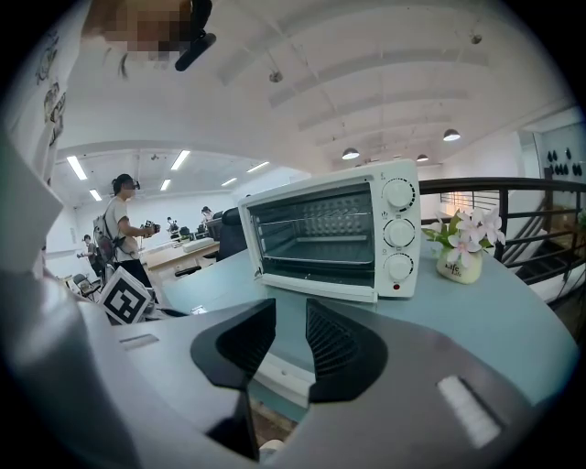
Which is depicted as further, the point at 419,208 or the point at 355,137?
the point at 355,137

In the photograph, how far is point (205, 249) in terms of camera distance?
1.306 metres

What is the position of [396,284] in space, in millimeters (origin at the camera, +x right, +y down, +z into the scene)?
(196, 101, 214)

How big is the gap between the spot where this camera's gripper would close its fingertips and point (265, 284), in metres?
0.342

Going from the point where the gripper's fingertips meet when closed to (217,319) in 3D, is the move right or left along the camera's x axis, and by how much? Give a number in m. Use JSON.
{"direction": "left", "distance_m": 0.034}

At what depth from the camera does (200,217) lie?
16.943 feet

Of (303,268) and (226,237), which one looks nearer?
(303,268)

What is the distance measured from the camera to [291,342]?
20.6cm

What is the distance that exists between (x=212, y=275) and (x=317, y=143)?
518.9cm

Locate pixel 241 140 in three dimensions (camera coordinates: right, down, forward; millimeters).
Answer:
(-1064, -1912, 2517)

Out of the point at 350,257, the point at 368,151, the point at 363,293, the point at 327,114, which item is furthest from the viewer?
the point at 368,151

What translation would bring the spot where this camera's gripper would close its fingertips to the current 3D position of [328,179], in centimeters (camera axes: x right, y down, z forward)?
(7.4, -14.6, 13.2)

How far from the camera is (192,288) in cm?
45.5

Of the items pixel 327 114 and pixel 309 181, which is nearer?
pixel 309 181

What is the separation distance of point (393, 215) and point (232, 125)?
326.5 centimetres

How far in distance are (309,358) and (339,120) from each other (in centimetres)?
485.0

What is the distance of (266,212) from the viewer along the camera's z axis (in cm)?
42.4

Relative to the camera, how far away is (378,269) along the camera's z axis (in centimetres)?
23.3

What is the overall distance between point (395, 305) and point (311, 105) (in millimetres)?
4245

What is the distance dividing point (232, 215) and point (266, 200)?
1059mm

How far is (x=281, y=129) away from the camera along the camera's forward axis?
10.859 feet

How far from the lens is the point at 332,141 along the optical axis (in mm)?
4190

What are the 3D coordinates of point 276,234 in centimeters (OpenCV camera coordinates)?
(-5.2, 1.0, 48.0)

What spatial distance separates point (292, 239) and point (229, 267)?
0.348 meters

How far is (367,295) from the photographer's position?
24.9cm

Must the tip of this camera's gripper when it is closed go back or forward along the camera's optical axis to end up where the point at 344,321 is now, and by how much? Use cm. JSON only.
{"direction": "back", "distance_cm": 4.1}

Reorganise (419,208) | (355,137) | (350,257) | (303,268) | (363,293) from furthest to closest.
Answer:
(355,137)
(303,268)
(350,257)
(363,293)
(419,208)
